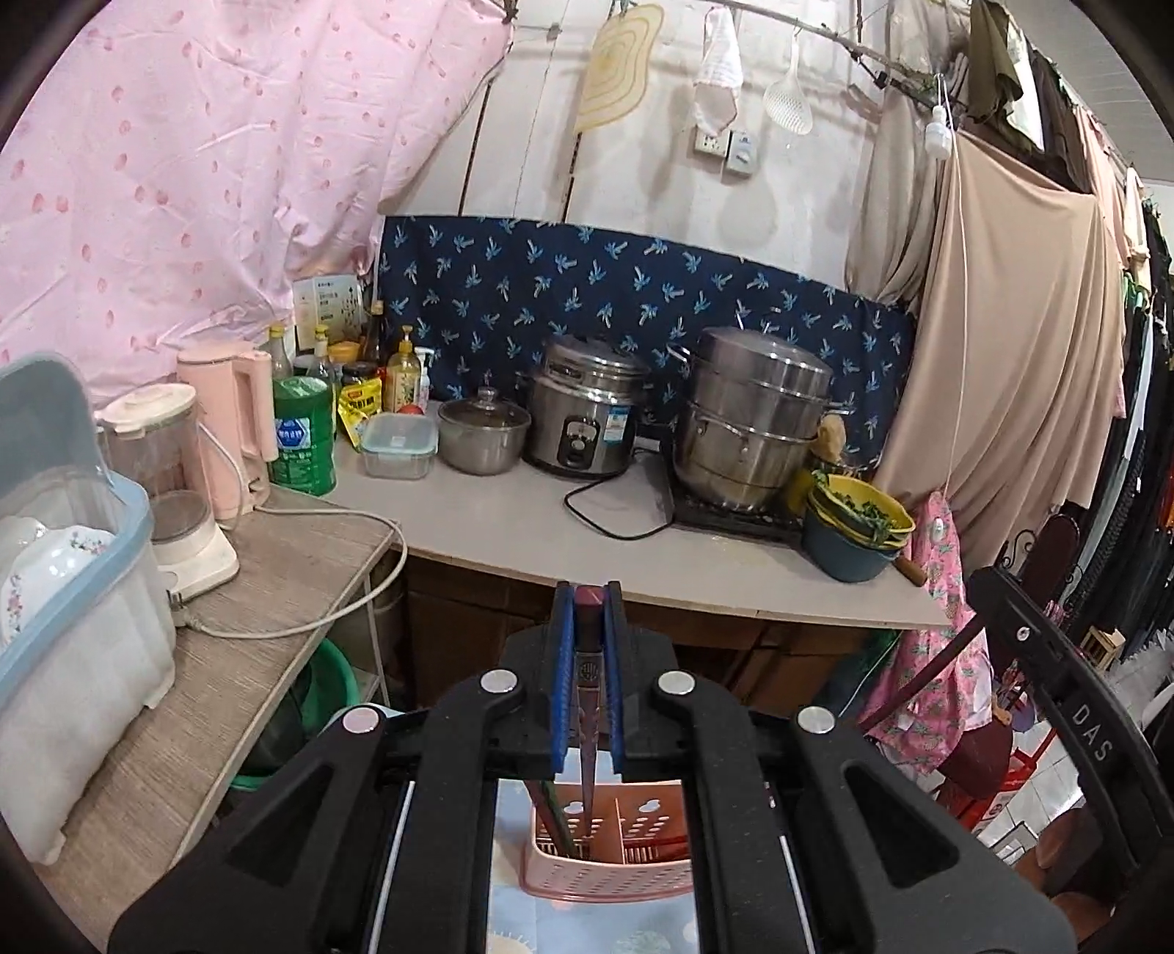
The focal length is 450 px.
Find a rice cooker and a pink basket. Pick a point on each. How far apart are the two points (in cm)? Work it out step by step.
Rice cooker: pixel (588, 389), depth ≈ 85.2 cm
Pink basket: pixel (637, 833), depth ≈ 30.0 cm
Gap in the image plane ≈ 47.7 cm
Depth gap = 85.2 − 30.0 = 55.2 cm
Straight-line distance = √(gap in the image plane² + depth gap²) = √(47.7² + 55.2²) = 73.0 cm
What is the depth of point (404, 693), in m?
0.932
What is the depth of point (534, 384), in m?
0.899
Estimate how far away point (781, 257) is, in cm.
105.3
